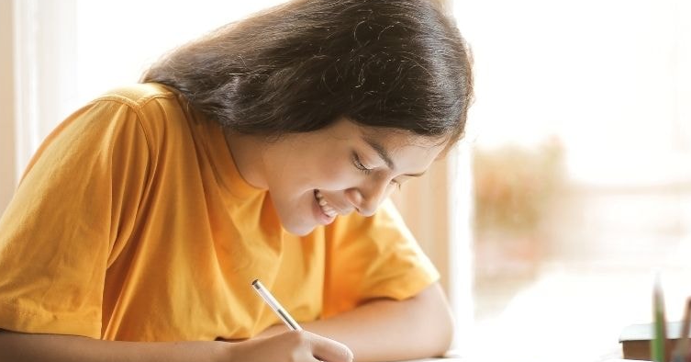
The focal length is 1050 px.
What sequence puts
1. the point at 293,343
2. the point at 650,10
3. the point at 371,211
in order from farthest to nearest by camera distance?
the point at 650,10
the point at 371,211
the point at 293,343

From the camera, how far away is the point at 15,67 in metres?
2.35

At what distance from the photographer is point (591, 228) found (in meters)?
2.28

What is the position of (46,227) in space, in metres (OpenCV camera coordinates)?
(-0.36, 0.06, 1.29)

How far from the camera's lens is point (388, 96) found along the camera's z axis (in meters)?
1.38

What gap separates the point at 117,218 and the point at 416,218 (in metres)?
0.99

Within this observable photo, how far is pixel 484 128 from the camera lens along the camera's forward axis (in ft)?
7.49

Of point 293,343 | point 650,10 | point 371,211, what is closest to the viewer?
point 293,343

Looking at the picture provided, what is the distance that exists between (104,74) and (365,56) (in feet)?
4.01

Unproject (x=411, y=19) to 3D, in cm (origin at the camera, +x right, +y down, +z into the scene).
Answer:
(9, -22, 143)

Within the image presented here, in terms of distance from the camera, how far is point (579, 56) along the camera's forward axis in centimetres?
227

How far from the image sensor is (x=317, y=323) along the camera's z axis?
1.64m

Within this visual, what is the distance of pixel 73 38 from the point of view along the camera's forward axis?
7.93 feet

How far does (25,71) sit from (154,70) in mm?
839

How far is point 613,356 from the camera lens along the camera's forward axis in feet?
5.67

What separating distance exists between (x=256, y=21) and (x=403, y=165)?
1.05ft

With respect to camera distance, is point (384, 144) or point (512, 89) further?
point (512, 89)

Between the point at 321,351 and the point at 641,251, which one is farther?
the point at 641,251

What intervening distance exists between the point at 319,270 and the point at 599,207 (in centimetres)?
80

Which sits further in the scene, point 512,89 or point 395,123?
point 512,89

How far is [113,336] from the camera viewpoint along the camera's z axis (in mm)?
1482

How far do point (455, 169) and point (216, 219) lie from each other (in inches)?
31.4

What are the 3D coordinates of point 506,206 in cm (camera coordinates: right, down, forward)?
(35, 6, 229)
